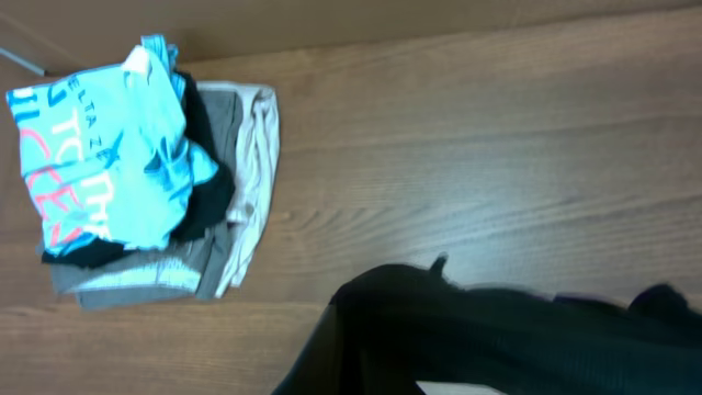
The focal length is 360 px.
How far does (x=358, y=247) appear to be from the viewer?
467 mm

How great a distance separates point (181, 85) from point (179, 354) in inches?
13.43

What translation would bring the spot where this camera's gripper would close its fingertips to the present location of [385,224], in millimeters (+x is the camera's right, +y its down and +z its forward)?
(44, 0, 374)

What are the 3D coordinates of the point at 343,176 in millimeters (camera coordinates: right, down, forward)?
(-12, -31, 492)

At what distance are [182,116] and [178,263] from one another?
0.18 meters

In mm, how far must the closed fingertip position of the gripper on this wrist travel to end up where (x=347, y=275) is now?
371

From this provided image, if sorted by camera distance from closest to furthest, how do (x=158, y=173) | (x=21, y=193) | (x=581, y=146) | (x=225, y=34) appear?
1. (x=158, y=173)
2. (x=581, y=146)
3. (x=225, y=34)
4. (x=21, y=193)

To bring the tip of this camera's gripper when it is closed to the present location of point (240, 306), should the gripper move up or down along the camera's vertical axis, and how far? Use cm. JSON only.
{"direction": "down", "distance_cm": 10.9}

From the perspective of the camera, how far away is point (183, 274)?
0.43 m

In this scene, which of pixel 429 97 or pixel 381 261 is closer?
pixel 381 261

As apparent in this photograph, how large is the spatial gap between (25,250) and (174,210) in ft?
1.14

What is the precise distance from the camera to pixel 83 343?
0.48m

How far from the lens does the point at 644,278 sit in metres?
0.41

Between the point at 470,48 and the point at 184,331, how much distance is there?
55.7cm

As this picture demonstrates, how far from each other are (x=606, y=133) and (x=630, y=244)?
0.471ft

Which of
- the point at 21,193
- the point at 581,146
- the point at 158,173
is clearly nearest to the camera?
the point at 158,173

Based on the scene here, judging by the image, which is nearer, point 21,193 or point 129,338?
point 129,338

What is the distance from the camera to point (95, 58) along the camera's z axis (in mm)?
557

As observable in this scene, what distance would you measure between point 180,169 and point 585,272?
478 mm

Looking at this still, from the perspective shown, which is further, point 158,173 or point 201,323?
point 201,323

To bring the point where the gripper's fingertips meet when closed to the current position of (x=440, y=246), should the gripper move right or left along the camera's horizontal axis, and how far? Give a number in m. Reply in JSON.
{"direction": "right", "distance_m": 0.113}

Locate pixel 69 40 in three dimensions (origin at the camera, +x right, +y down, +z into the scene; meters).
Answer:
(-0.412, -0.231, 0.514)

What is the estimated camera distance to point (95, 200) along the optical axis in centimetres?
39.6

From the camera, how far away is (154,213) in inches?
14.67

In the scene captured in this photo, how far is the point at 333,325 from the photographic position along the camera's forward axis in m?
0.08

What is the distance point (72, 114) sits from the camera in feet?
1.24

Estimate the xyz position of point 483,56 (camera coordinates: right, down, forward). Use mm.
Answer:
(186, -202, 505)
